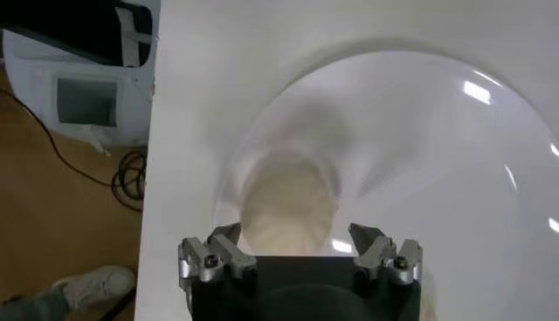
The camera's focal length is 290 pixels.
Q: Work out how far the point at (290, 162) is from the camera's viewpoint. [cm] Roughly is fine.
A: Its depth is about 27 centimeters.
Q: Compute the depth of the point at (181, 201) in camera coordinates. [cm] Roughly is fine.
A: Maybe 28 centimeters.
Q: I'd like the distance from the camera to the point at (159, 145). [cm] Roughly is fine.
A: The depth is 28 centimeters.
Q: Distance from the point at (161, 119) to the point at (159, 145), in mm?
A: Roughly 26 millimeters.
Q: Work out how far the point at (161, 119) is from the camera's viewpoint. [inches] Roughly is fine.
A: It's roughly 11 inches from the lens.
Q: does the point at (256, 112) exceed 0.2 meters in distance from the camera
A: Yes.
